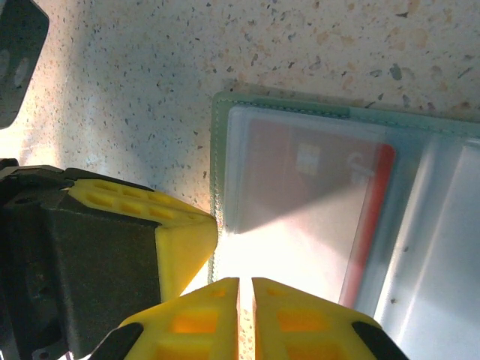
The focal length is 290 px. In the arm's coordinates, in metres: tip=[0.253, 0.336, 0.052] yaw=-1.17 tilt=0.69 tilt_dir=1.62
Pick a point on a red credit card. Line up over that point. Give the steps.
Red credit card: at (300, 180)
Spot straight below the gripper: (301, 248)
Error right in the picture ~ -0.002 m
Error up in the picture ~ 0.029 m
Picture right, in the arm's axes = (cos(yaw), sin(yaw)) = (cos(-1.17), sin(-1.17)) = (0.390, -0.921)
Picture up, in the arm's axes = (-sin(yaw), cos(yaw)) = (0.921, 0.390)
Move = error right * picture right + error up * picture up = -0.002 * (0.390, -0.921) + 0.029 * (0.921, 0.390) = (0.026, 0.013) m
Goal = tip + move = (0.253, 0.336) + (0.026, 0.013) = (0.279, 0.349) m
Length of the move = sqrt(0.026**2 + 0.013**2) = 0.029 m
Lined up to begin with (within 0.02 m)? 0.029 >= 0.02, so no
